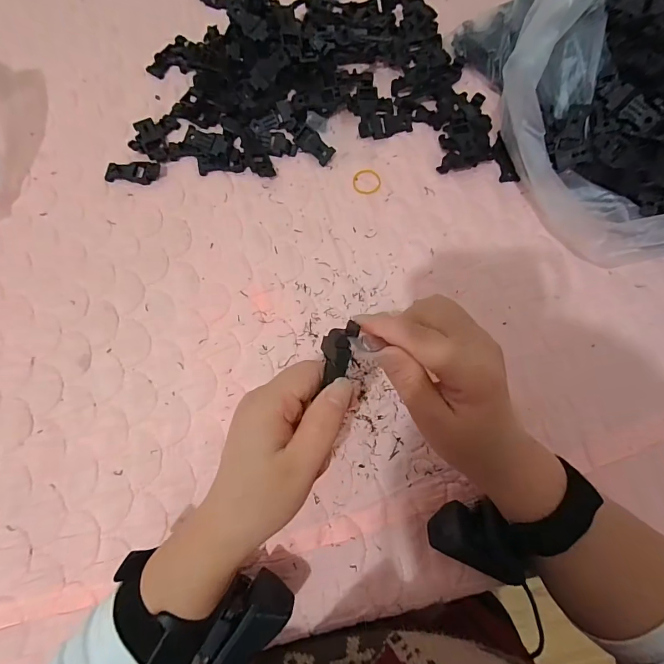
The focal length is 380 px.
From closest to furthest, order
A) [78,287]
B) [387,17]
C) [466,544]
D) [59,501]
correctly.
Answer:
1. [466,544]
2. [59,501]
3. [78,287]
4. [387,17]

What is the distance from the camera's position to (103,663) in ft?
0.67

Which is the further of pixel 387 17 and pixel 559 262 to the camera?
pixel 387 17

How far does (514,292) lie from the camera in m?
0.35

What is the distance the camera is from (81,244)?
35.9 cm

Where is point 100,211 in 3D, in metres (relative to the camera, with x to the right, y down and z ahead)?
(-0.226, -0.117, 0.374)

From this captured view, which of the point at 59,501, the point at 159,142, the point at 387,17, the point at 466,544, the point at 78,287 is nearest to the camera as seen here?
the point at 466,544

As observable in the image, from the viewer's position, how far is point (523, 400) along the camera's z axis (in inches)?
12.79

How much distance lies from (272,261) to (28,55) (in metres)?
0.39

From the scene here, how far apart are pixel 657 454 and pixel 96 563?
443 mm

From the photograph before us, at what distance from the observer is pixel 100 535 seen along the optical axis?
286 mm

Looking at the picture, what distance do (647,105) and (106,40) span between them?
0.57 metres

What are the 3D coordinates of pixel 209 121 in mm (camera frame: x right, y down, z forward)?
(-130, -224, 408)

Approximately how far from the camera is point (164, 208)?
374 millimetres

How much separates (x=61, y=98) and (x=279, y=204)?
27.5 centimetres

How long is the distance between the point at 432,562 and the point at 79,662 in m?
0.23

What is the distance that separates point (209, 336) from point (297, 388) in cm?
15.0

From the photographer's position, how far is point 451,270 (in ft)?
1.18

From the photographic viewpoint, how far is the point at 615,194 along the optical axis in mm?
345

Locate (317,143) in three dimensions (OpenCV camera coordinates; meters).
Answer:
(-0.014, -0.191, 0.389)

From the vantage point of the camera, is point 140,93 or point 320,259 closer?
point 320,259

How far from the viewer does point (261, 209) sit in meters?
0.38

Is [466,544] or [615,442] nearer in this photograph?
[466,544]
